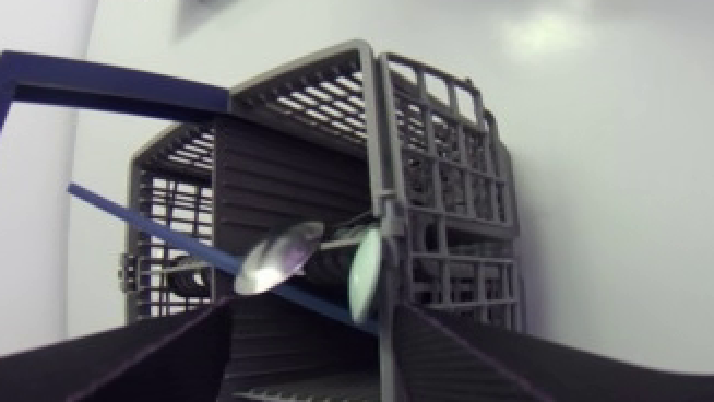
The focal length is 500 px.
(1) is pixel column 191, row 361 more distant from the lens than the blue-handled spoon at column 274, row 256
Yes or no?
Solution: no
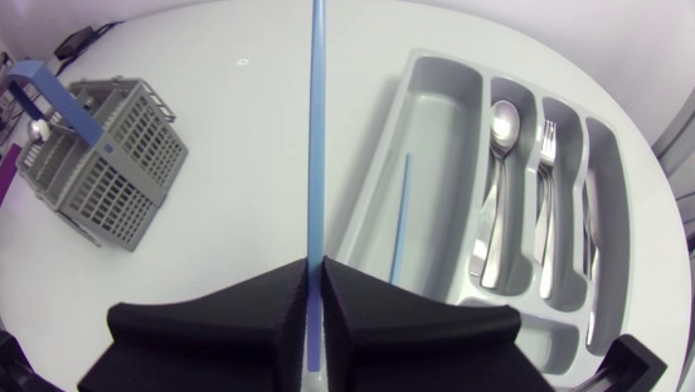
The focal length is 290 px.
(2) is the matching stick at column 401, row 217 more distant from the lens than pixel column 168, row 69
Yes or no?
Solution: no
